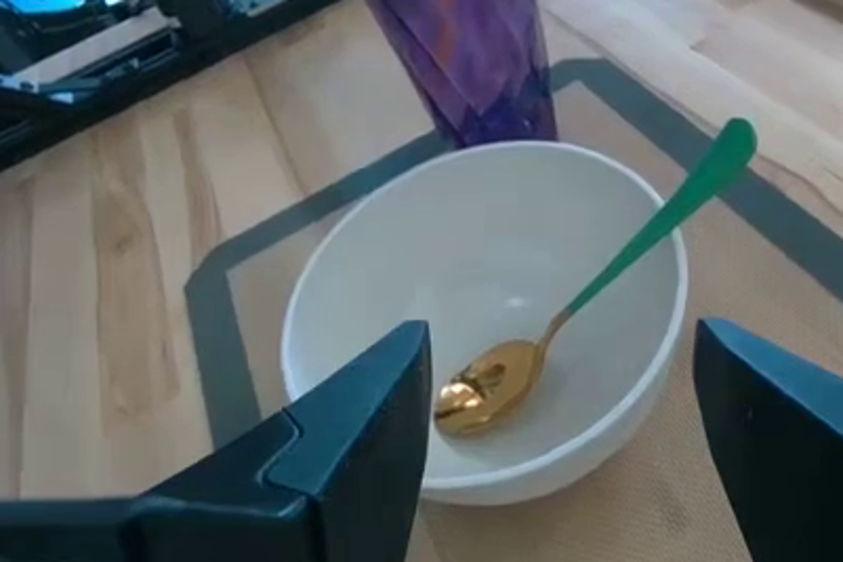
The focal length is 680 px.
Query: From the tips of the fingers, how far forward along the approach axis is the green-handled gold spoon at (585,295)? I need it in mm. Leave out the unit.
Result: 136
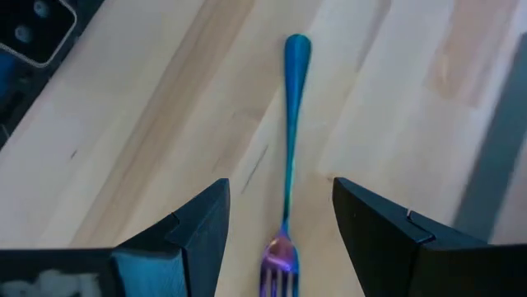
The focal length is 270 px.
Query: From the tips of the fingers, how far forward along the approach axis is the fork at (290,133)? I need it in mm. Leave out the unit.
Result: 74
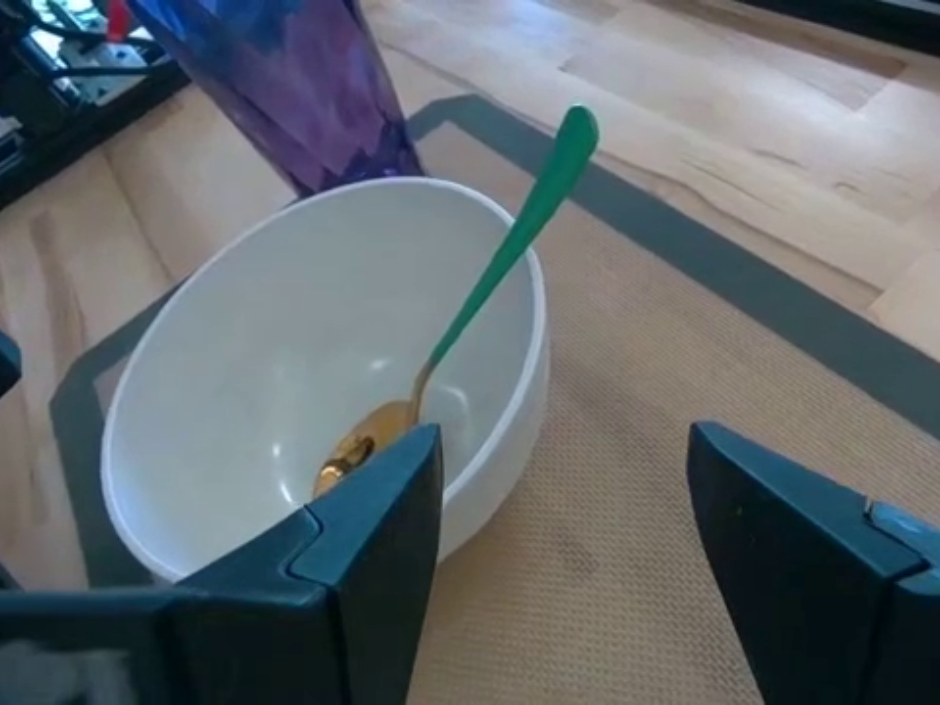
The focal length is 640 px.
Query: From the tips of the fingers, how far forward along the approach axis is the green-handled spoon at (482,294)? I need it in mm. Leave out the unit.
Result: 97
